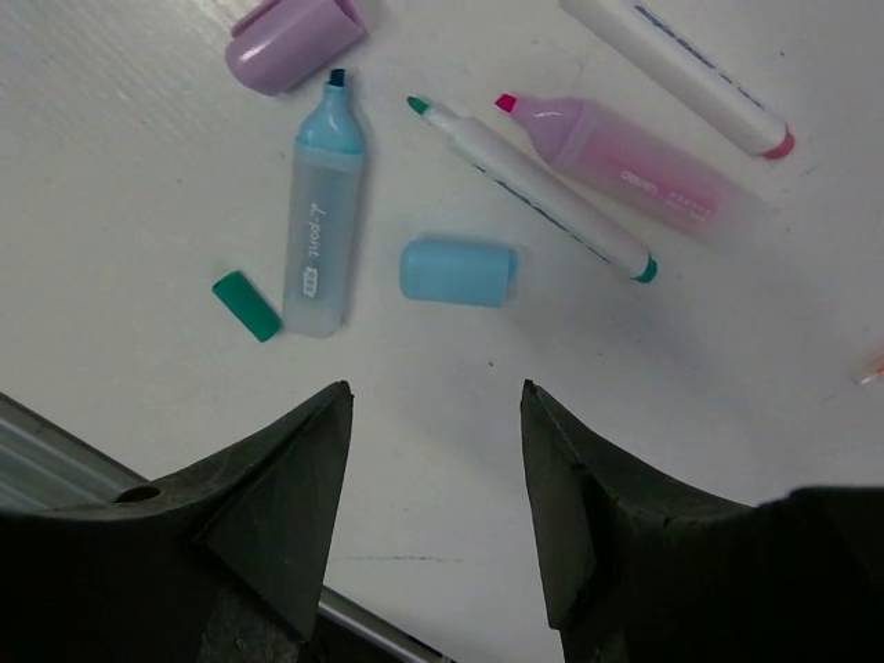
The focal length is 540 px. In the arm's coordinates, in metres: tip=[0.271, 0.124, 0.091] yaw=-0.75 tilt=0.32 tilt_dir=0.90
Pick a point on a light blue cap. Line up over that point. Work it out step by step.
Light blue cap: pixel (457, 271)
Where the gripper would land: (445, 285)
Error right in the image ≈ 0.005 m
Error up in the image ≈ 0.006 m
Image right, in the arm's axes = (cos(yaw), sin(yaw)) = (cos(-0.75), sin(-0.75)) = (0.732, -0.682)
Image up, in the arm's axes = (-sin(yaw), cos(yaw)) = (0.682, 0.732)
Move = error right × image right + error up × image up = 0.005 × (0.732, -0.682) + 0.006 × (0.682, 0.732) = (0.008, 0.001) m
Target = tip + move = (0.271, 0.124) + (0.008, 0.001) = (0.279, 0.125) m
Distance to move = √(0.008² + 0.001²) = 0.008 m
Lined up already (within 0.02 m)? 0.008 < 0.02, so yes
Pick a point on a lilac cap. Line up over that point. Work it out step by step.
Lilac cap: pixel (293, 42)
Where the gripper would land: (445, 285)
Error right in the image ≈ -0.044 m
Error up in the image ≈ 0.082 m
Image right, in the arm's axes = (cos(yaw), sin(yaw)) = (cos(-0.75), sin(-0.75)) = (0.732, -0.682)
Image up, in the arm's axes = (-sin(yaw), cos(yaw)) = (0.682, 0.732)
Move = error right × image right + error up × image up = -0.044 × (0.732, -0.682) + 0.082 × (0.682, 0.732) = (0.024, 0.090) m
Target = tip + move = (0.271, 0.124) + (0.024, 0.090) = (0.295, 0.214) m
Distance to move = √(0.024² + 0.090²) = 0.093 m
Lined up already (within 0.02 m)? 0.093 ≥ 0.02, so no
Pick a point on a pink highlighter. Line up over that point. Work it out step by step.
Pink highlighter: pixel (649, 173)
Where the gripper would land: (445, 285)
Error right in the image ≈ 0.071 m
Error up in the image ≈ 0.041 m
Image right, in the arm's axes = (cos(yaw), sin(yaw)) = (cos(-0.75), sin(-0.75)) = (0.732, -0.682)
Image up, in the arm's axes = (-sin(yaw), cos(yaw)) = (0.682, 0.732)
Move = error right × image right + error up × image up = 0.071 × (0.732, -0.682) + 0.041 × (0.682, 0.732) = (0.080, -0.018) m
Target = tip + move = (0.271, 0.124) + (0.080, -0.018) = (0.351, 0.106) m
Distance to move = √(0.080² + (-0.018)²) = 0.082 m
Lined up already (within 0.02 m)? 0.082 ≥ 0.02, so no
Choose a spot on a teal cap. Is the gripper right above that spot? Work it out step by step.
Teal cap: pixel (246, 305)
Where the gripper would land: (445, 285)
Error right in the image ≈ -0.083 m
Error up in the image ≈ -0.015 m
Image right, in the arm's axes = (cos(yaw), sin(yaw)) = (cos(-0.75), sin(-0.75)) = (0.732, -0.682)
Image up, in the arm's axes = (-sin(yaw), cos(yaw)) = (0.682, 0.732)
Move = error right × image right + error up × image up = -0.083 × (0.732, -0.682) + (-0.015) × (0.682, 0.732) = (-0.071, 0.046) m
Target = tip + move = (0.271, 0.124) + (-0.071, 0.046) = (0.200, 0.170) m
Distance to move = √((-0.071)² + 0.046²) = 0.085 m
Lined up (within 0.02 m)? 0.085 ≥ 0.02, so no
